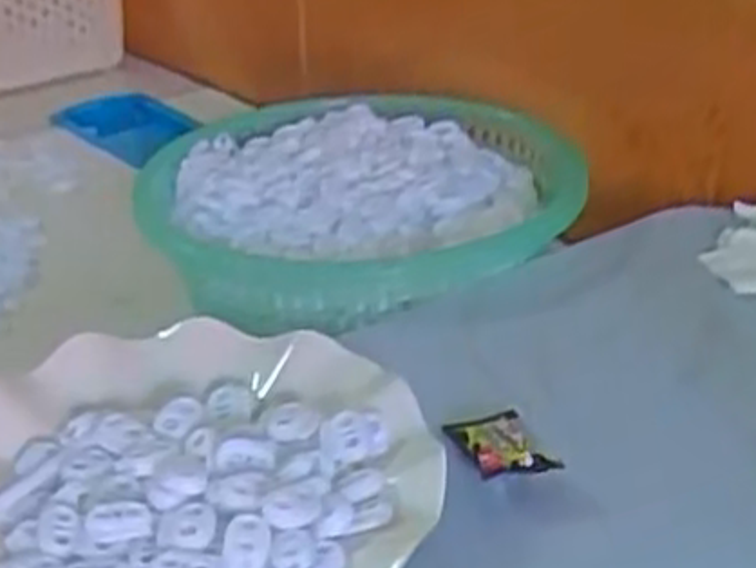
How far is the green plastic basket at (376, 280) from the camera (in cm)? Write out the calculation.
Opposite edges: (170, 262), (562, 133)
Actual size ≈ 22.2 cm
Apparent size = √((562 − 170)² + (262 − 133)²) = 413 px
Focal length ≈ 1220 px
Depth = focal length × actual size ÷ apparent size = 1220 × 22.2 ÷ 413 = 65.6 cm
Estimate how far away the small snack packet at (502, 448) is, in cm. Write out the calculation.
Opposite edges: (442, 426), (564, 466)
Actual size ≈ 4.9 cm
Apparent size = √((564 − 442)² + (466 − 426)²) = 128 px
Depth = focal length × actual size ÷ apparent size = 1220 × 4.9 ÷ 128 = 46.7 cm
